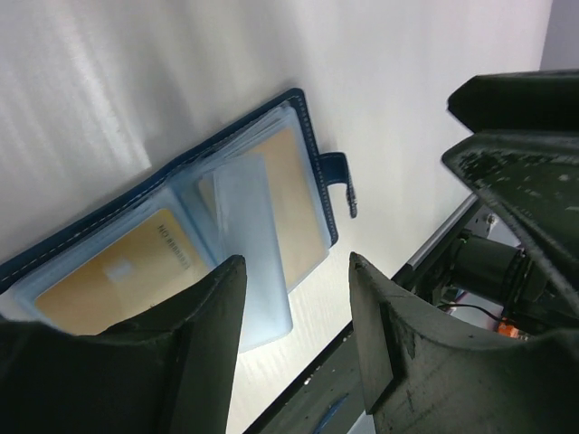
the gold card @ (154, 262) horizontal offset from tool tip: 59 millimetres to the left
